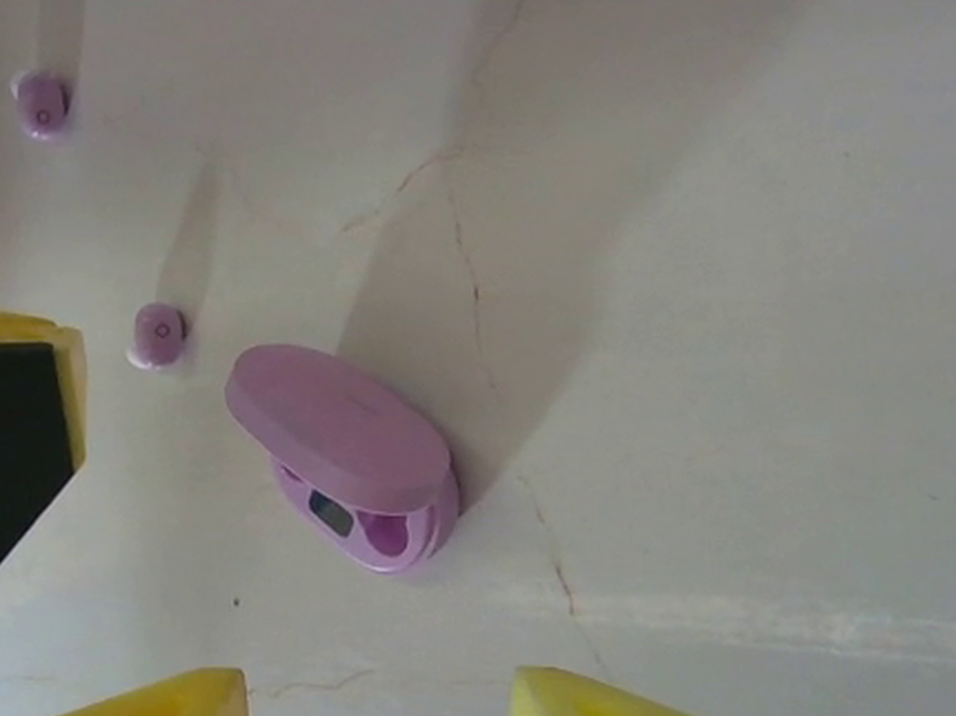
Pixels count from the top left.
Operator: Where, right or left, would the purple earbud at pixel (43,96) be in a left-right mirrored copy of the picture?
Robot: right
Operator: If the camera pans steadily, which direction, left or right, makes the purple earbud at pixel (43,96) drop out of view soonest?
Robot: right
